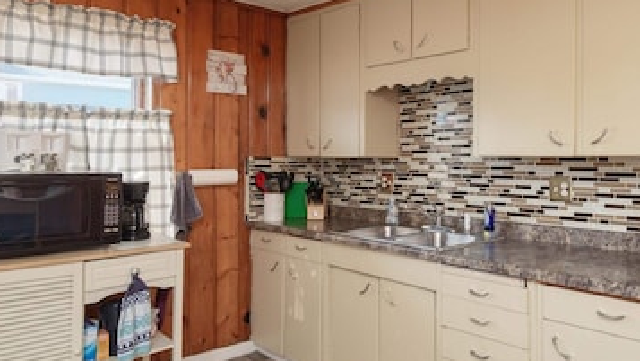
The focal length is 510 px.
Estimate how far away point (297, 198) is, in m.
3.539
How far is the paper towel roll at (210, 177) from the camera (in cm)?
314.8
